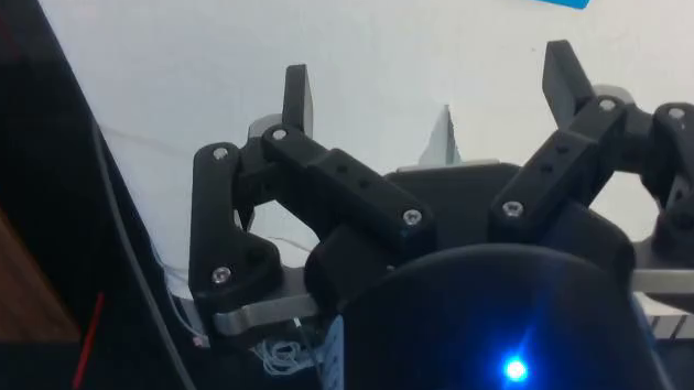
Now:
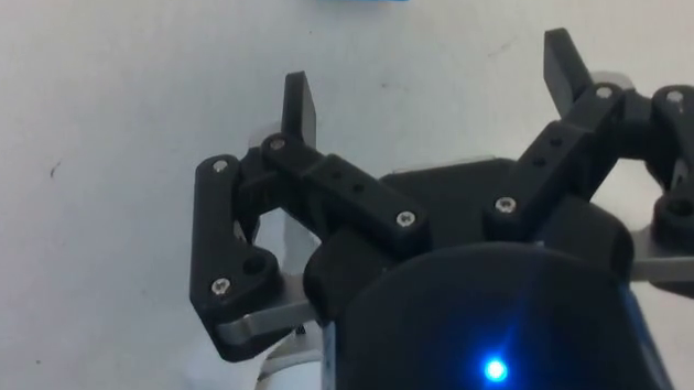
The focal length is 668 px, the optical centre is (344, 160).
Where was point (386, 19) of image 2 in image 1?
[549, 9]
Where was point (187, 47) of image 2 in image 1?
[418, 7]
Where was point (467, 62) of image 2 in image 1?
[591, 43]
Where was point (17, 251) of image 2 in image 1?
[252, 117]
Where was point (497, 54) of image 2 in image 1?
[611, 42]
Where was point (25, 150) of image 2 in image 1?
[288, 53]
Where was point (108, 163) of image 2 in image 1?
[336, 70]
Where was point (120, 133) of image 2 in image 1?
[353, 53]
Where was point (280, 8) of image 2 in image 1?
out of view
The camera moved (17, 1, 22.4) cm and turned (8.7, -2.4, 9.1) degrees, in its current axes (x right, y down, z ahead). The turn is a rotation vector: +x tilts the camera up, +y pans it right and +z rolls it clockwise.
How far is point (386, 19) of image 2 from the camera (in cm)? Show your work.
In image 1: (549, 9)
Lens distortion: small
With the camera's turn undone = (549, 9) rotated by (-8.7, 2.4, -9.1) degrees = (556, 79)
Parallax in x = 556 - 386 = 170 px
Pixels from centre = 556 - 344 = 212 px
Depth = (focal length * move right - pixels from centre * move ahead) / parallax = (668 * 17 - 212 * 22.4) / 170 = (11356 - 4748.8) / 170 = 6607.2 / 170 = 38.9 cm
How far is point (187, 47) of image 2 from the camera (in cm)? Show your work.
In image 1: (418, 7)
Lens distortion: small
With the camera's turn undone = (418, 7) rotated by (-8.7, 2.4, -9.1) degrees = (428, 98)
Parallax in x = 428 - 187 = 241 px
Pixels from centre = 428 - 344 = 84 px
Depth = (focal length * move right - pixels from centre * move ahead) / parallax = (668 * 17 - 84 * 22.4) / 241 = (11356 - 1881.6) / 241 = 9474.4 / 241 = 39.3 cm
